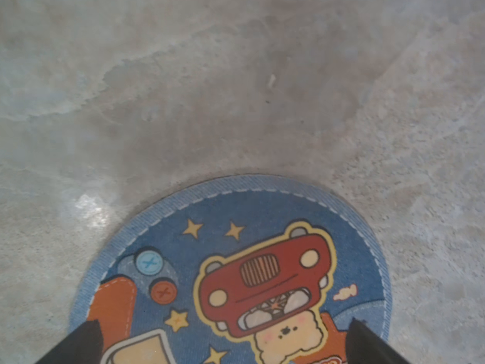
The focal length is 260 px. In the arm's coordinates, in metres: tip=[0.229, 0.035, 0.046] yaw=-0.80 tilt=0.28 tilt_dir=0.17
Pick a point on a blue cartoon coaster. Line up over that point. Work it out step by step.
Blue cartoon coaster: at (237, 291)
Spot straight below the gripper: (216, 263)
Offset right in the image ≈ 0.012 m
Offset up in the image ≈ -0.017 m
Image right, in the arm's axes = (cos(yaw), sin(yaw)) = (cos(-0.80), sin(-0.80)) = (0.697, -0.717)
Image up, in the arm's axes = (-sin(yaw), cos(yaw)) = (0.717, 0.697)
Move = offset right · image right + offset up · image up = 0.012 · (0.697, -0.717) + (-0.017) · (0.717, 0.697) = (-0.004, -0.020) m
Target = tip + move = (0.229, 0.035) + (-0.004, -0.020) = (0.225, 0.015) m
Length of the move = √((-0.004)² + (-0.020)²) = 0.02040 m
Lined up before moving (within 0.02 m)? 0.02040 ≥ 0.02, so no
